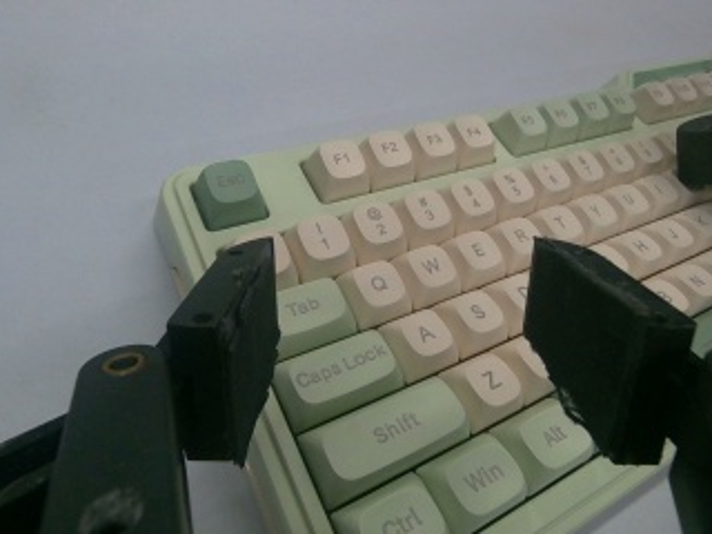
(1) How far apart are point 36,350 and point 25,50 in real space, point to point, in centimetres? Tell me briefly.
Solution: ~16.5 cm
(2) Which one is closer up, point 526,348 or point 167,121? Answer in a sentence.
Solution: Pretty sure it's point 526,348.
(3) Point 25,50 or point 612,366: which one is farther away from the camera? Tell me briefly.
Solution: Probably point 25,50.
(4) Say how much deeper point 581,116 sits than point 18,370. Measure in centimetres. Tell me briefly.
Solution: Close to 6.7 cm.
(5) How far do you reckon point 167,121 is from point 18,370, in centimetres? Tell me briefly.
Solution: Close to 12.2 cm.
